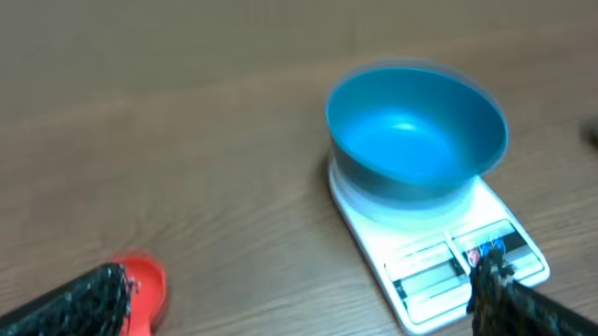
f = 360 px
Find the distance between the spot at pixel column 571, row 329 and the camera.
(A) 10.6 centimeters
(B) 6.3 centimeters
B
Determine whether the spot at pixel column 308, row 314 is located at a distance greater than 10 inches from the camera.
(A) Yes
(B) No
A
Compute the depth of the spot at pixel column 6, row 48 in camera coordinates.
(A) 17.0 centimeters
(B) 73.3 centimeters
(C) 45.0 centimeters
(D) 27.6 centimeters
C
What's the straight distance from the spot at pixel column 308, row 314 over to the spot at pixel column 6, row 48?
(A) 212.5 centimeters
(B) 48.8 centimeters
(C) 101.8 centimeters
B
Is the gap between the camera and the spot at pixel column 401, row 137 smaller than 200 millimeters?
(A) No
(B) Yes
A
